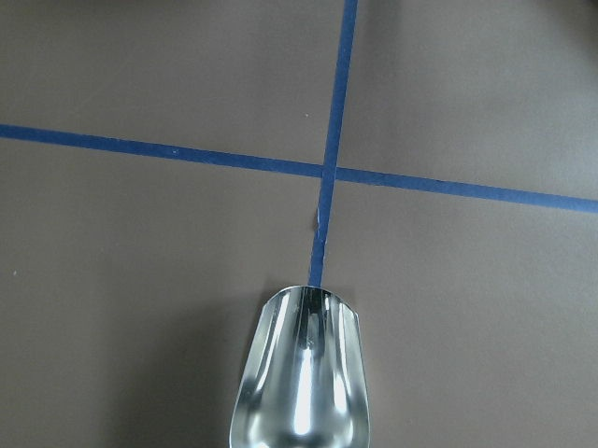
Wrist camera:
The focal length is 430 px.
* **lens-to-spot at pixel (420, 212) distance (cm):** 34
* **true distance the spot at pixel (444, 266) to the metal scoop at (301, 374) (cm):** 14
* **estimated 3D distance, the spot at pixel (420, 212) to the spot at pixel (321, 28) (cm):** 16
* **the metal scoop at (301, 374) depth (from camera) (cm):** 31
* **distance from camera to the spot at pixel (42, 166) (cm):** 32
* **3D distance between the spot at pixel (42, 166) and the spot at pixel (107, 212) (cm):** 6
